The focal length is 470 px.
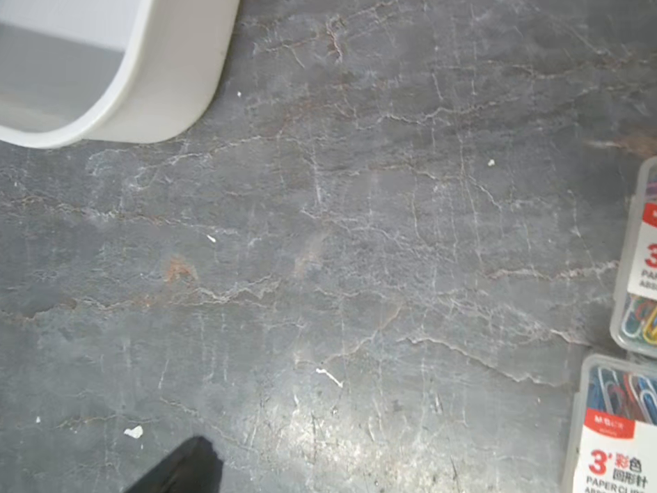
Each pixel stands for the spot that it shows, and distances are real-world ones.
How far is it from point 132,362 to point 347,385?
124mm

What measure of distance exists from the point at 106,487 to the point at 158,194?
0.15m

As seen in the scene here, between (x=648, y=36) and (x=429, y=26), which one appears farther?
(x=429, y=26)

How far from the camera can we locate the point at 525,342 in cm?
19.7

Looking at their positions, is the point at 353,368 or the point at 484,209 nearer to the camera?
the point at 484,209

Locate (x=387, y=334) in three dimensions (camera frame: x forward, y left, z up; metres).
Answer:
(0.226, -0.030, -0.038)

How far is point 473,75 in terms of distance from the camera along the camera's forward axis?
0.660 feet

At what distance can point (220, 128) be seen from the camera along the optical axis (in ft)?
0.86

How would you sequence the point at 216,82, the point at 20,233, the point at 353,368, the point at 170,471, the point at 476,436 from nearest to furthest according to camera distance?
the point at 170,471 → the point at 476,436 → the point at 353,368 → the point at 216,82 → the point at 20,233

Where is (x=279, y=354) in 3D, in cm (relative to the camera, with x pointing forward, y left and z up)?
(25.3, 2.1, -4.8)

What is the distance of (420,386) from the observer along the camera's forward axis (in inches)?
8.66

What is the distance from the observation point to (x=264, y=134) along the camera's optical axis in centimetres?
25.2

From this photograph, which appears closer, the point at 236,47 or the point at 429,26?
the point at 429,26

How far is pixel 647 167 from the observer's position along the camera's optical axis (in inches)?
6.09

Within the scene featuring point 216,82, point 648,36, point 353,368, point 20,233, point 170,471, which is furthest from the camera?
point 20,233

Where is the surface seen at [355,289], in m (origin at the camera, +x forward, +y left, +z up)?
(0.233, -0.015, -0.018)

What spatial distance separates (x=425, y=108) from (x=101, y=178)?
190mm

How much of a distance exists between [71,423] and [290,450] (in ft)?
0.44

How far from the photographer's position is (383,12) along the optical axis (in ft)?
0.72

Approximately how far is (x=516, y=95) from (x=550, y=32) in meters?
0.03

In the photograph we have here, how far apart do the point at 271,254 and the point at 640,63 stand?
0.19 metres

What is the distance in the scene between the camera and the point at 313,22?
0.24 meters

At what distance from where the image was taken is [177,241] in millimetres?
278
